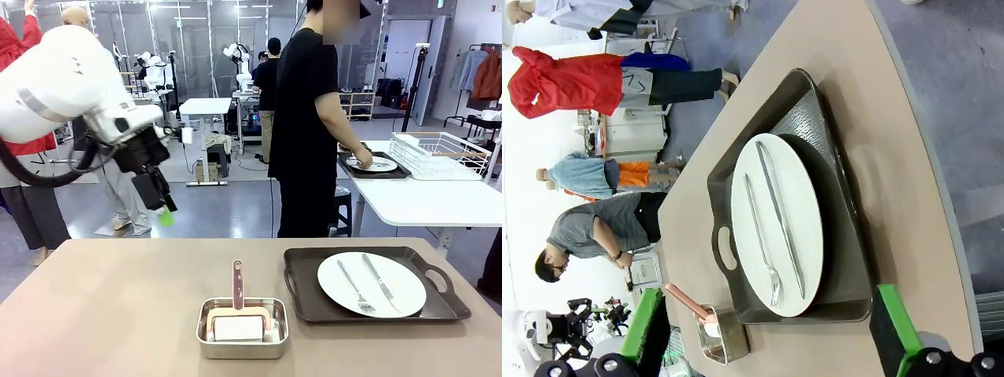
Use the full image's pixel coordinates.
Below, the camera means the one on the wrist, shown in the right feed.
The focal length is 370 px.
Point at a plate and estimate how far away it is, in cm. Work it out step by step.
Location: (777, 224)
Opposite edges: (762, 134), (792, 315)
Size in pixels = √((792 - 762)² + (315 - 134)²) = 183 px
Actual size ≈ 25.4 cm
Depth = focal length × actual size / size in pixels = 370 × 25.4 / 183 = 51.4 cm
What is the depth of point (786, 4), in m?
1.85
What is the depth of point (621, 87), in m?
2.03
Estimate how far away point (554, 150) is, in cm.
386.1
